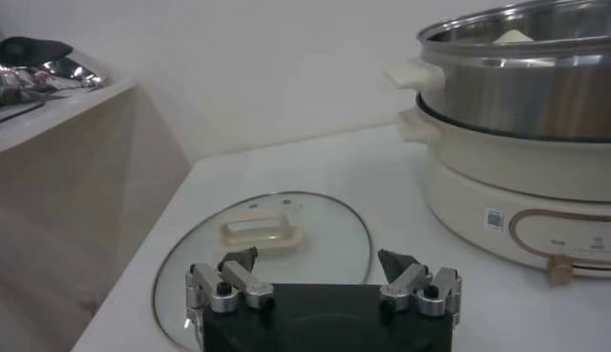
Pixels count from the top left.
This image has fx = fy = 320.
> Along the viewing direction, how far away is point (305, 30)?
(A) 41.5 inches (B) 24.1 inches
B
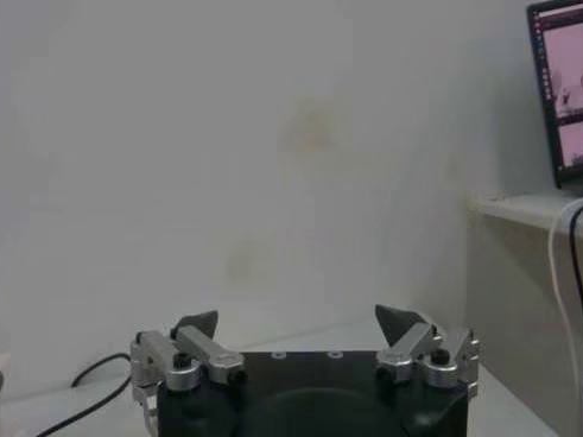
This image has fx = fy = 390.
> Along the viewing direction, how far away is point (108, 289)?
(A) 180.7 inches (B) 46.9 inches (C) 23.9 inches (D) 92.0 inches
C
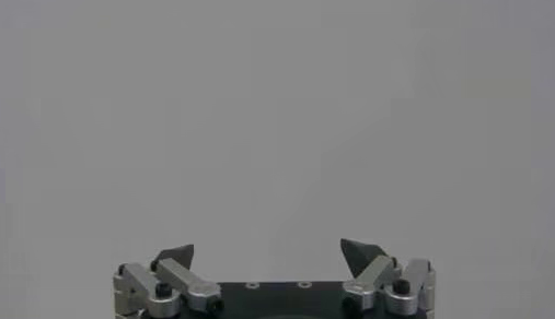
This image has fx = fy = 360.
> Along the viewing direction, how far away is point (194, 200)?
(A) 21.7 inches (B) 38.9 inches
A
